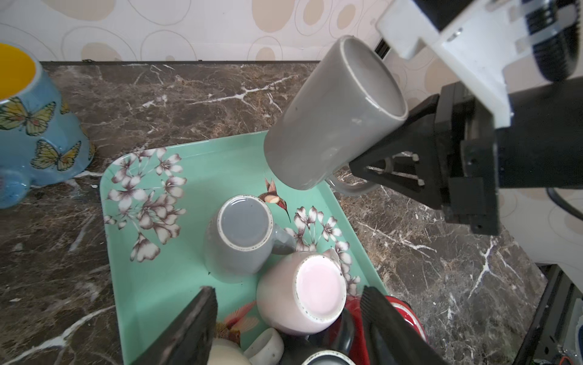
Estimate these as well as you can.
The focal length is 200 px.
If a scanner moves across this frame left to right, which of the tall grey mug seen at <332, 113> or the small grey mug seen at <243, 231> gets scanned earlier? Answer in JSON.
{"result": "the small grey mug"}
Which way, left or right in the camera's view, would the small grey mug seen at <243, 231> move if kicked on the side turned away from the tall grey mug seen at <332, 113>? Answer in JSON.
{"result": "right"}
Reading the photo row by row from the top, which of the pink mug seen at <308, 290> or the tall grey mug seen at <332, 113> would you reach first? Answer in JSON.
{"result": "the tall grey mug"}
